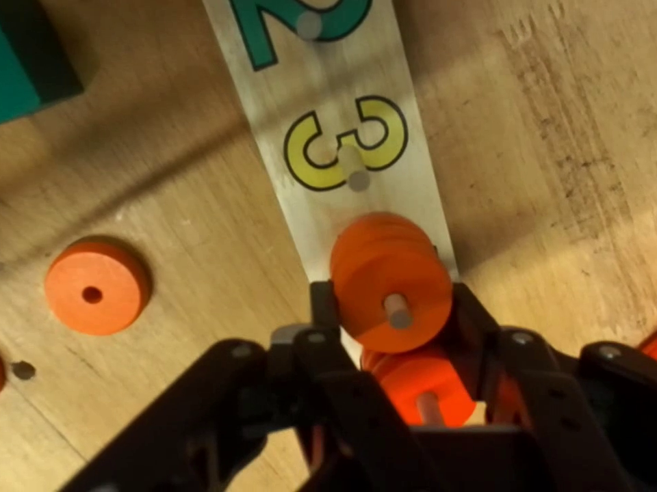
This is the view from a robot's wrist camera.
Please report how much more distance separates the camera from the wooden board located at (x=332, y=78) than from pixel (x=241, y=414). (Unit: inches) 2.0 in.
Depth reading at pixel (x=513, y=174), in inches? 7.3 in.
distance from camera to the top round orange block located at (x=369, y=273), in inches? 6.1 in.
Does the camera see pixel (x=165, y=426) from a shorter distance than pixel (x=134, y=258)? Yes.
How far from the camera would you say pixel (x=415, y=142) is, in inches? 6.9 in.
